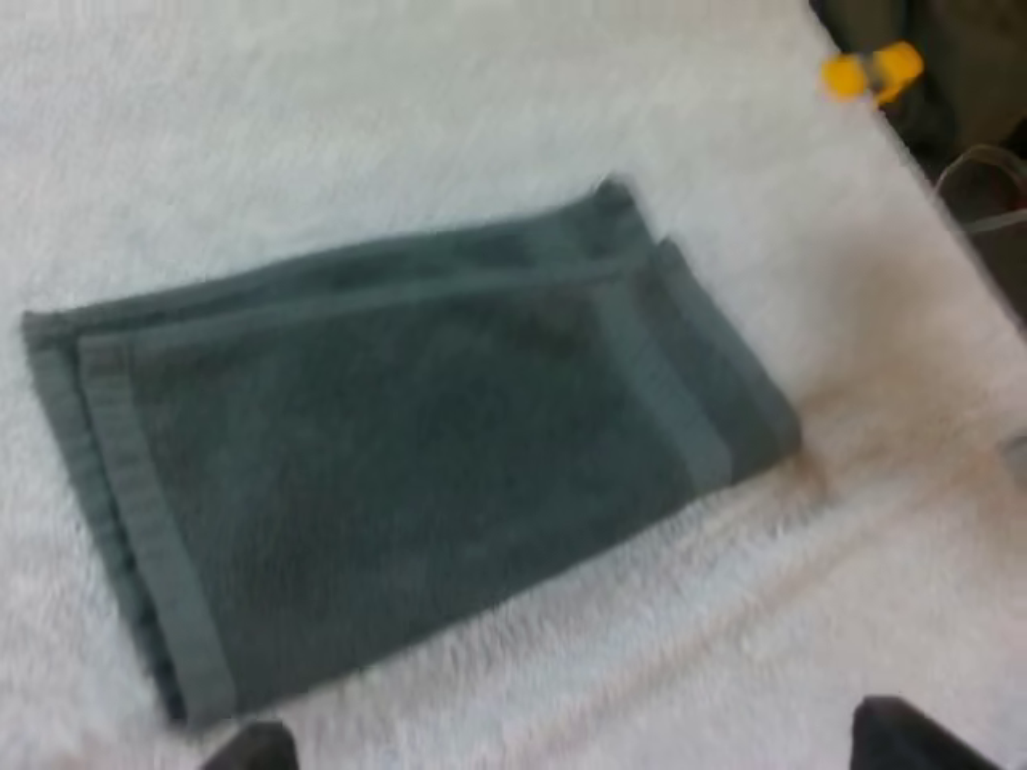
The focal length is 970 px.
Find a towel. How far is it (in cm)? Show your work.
Position in the image: (419, 451)
Endpoints: (355, 246), (494, 604)
Span in pixels = √((494 - 355)² + (604 - 246)²) = 384 px
Real span ≈ 14.8 cm
Distance = focal length × real span / span in pixels = 970 × 14.8 / 384 = 37.4 cm
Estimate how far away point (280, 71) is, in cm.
40.7
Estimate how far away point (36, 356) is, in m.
0.31
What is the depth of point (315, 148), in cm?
40.0
